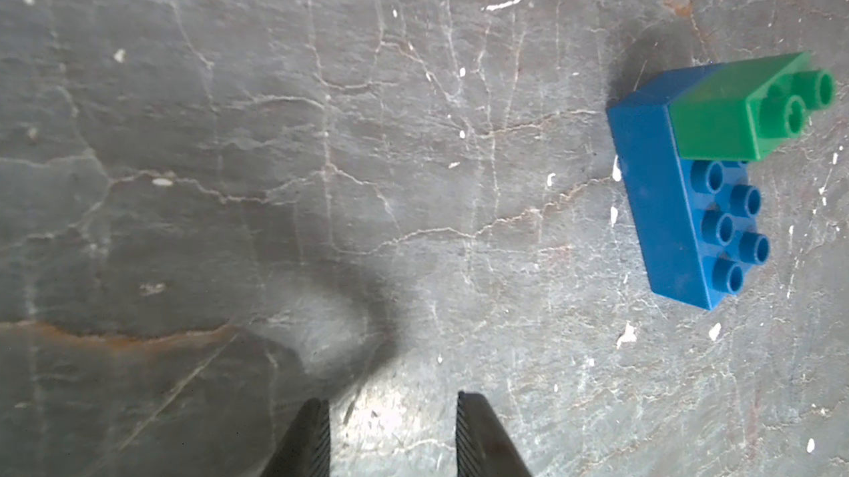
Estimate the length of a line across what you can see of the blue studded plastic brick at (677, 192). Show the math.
True size ≈ 3.6 cm
Edge pixels: (631, 205), (746, 175)
Size in pixels = √((746 - 631)² + (205 - 175)²) = 119 px
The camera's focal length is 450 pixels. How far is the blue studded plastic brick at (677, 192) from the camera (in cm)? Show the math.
Depth = focal length · true size / size in pixels = 450 · 3.6 / 119 = 13.6 cm
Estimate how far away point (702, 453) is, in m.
0.172
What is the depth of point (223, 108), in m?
0.088
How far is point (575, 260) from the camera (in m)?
0.136
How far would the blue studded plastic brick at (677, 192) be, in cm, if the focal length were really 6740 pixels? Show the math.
Depth = focal length · true size / size in pixels = 6740 · 3.6 / 119 = 203.9 cm
